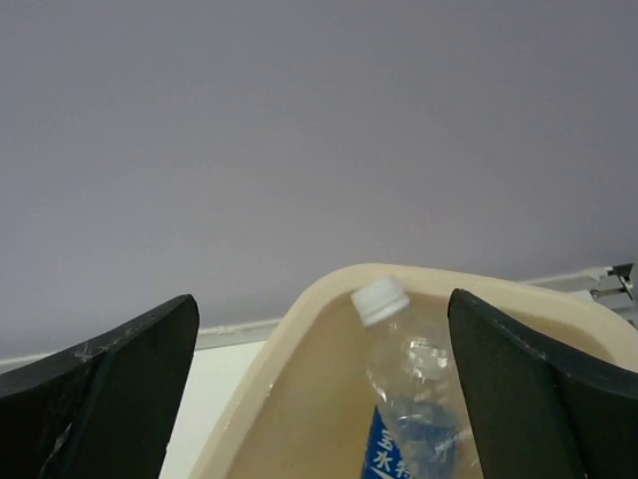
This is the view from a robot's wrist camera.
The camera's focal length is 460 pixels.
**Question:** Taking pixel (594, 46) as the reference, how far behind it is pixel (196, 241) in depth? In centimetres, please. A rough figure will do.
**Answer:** 16 cm.

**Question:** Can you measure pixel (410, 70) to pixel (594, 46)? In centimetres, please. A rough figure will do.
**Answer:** 16 cm.

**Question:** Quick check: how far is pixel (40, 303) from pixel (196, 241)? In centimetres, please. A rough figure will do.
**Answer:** 26 cm.

